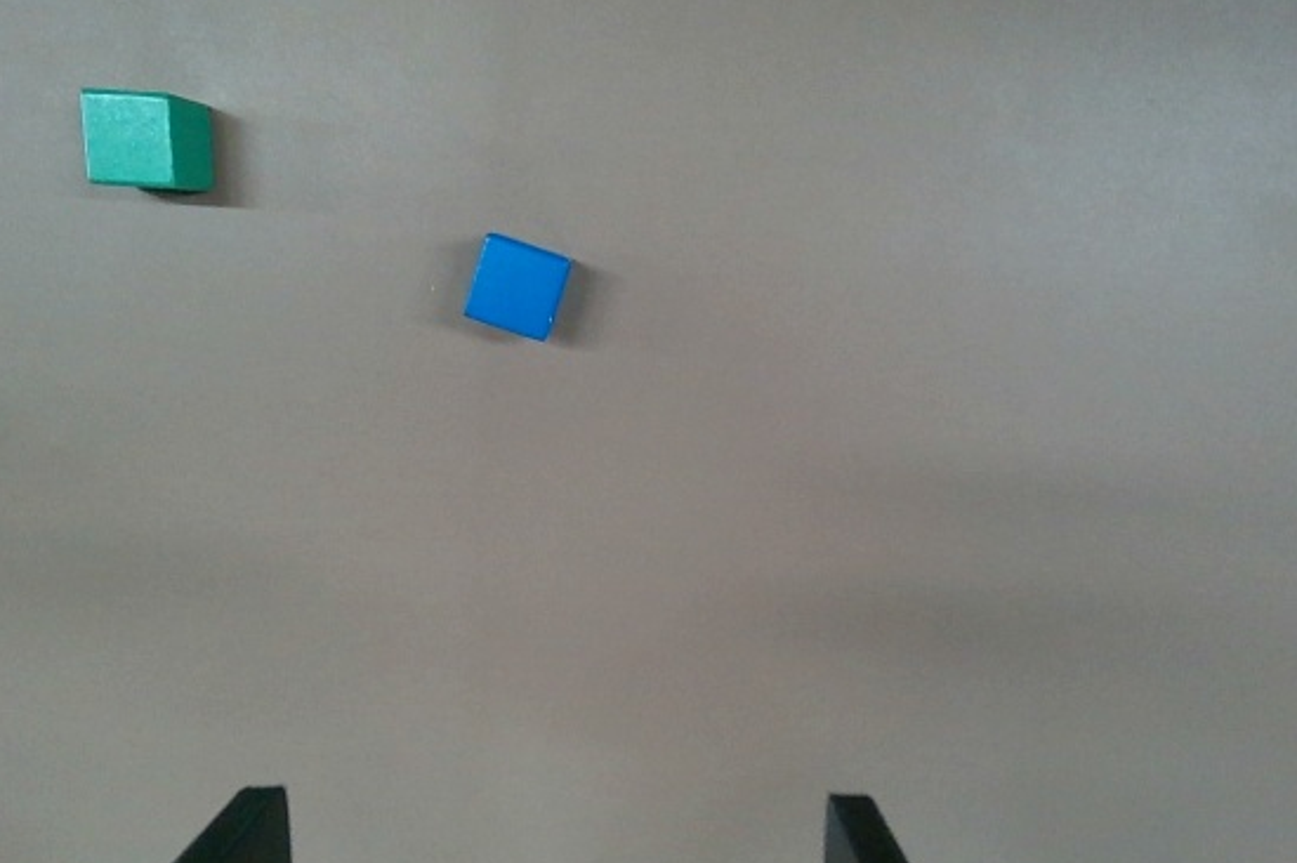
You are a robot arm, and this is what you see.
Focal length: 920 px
The small bright-blue matte cube @ 519,277: how wide?
0.051 metres
Estimate how far from the lens the small bright-blue matte cube @ 519,277 is.
0.517 metres
